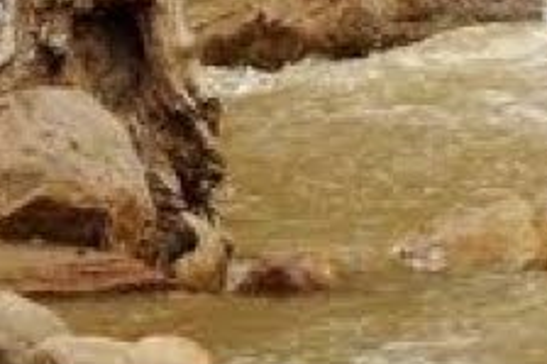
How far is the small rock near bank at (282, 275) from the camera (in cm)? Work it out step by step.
Edges: (228, 277), (336, 273)
True size ≈ 34.5 cm
Size in pixels = √((336 - 228)² + (277 - 273)²) = 108 px
Focal length ≈ 2080 px
Depth = focal length · true size / size in pixels = 2080 · 34.5 / 108 = 664.4 cm
